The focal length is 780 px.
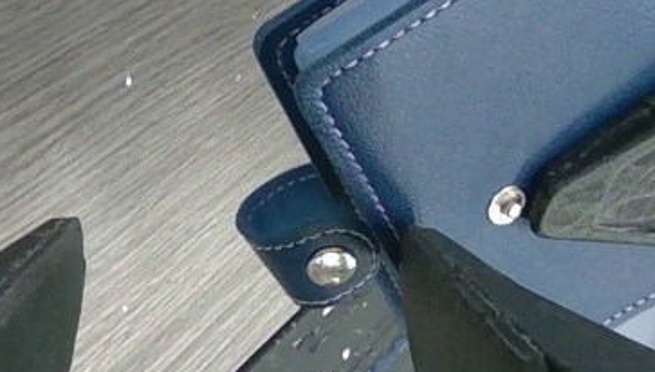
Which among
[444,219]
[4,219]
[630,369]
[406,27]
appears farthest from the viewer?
[4,219]

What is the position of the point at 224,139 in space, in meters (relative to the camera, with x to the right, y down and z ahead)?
(-0.039, -0.017, 0.289)

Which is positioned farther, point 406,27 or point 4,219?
point 4,219

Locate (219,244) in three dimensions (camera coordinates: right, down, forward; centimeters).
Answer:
(-4.2, 2.2, 29.6)

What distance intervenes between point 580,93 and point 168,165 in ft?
0.524

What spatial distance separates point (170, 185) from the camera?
273 millimetres

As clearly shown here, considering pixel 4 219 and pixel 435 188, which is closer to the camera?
pixel 435 188

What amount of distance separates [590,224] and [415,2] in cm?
6.2

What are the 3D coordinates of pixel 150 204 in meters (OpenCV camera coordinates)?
(-0.062, 0.006, 0.268)

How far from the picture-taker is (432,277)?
12.5 centimetres

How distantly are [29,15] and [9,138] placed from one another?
0.037 meters

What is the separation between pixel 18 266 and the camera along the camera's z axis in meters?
0.113

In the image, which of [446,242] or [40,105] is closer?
[446,242]

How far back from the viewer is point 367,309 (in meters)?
0.377

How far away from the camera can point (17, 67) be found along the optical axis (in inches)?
8.66

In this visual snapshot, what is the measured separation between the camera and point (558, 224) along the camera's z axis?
158mm

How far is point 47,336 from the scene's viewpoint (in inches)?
4.77

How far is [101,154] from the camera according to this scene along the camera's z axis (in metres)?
0.248

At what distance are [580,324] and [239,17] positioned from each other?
21.2 cm

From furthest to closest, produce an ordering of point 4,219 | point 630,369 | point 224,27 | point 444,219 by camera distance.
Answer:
point 224,27
point 4,219
point 444,219
point 630,369

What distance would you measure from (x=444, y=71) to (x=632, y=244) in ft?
0.203

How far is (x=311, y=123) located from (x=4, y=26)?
0.127m

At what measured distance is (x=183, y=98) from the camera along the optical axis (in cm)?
27.0
